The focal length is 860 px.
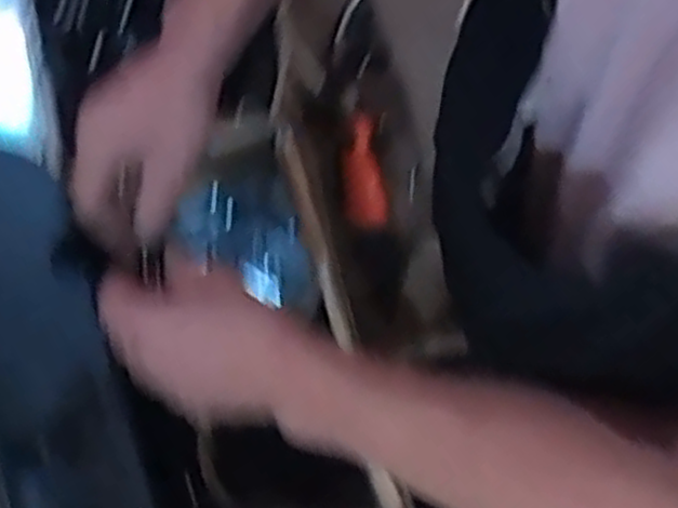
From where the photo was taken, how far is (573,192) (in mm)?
398

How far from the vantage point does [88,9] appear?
0.85 meters

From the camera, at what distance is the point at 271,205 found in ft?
2.58

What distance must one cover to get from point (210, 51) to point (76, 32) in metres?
0.34

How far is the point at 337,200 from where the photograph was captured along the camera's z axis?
0.88 m

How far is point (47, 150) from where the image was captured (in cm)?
79.2

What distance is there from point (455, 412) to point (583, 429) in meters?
0.07

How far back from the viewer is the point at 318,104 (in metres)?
0.94

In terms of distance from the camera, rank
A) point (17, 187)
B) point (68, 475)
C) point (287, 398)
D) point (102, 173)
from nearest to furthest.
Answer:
point (287, 398), point (102, 173), point (68, 475), point (17, 187)

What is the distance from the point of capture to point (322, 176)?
870 mm

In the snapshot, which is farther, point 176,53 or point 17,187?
point 17,187

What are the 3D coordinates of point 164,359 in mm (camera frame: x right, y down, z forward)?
(-111, 67, 554)

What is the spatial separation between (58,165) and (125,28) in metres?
0.15

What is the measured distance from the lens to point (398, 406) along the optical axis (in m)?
0.48

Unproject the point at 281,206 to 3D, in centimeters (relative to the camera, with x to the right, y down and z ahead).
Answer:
(-5.2, -4.3, 78.6)

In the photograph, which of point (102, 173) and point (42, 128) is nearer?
point (102, 173)

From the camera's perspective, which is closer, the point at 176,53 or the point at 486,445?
the point at 486,445

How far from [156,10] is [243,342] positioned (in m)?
0.45

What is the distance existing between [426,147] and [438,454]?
547 mm

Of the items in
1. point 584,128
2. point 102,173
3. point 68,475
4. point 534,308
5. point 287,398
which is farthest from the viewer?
point 68,475

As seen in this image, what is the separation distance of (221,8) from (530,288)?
0.28 m

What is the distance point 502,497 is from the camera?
0.45 metres

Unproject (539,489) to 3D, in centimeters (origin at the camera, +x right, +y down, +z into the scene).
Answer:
(10.4, 12.2, 44.5)
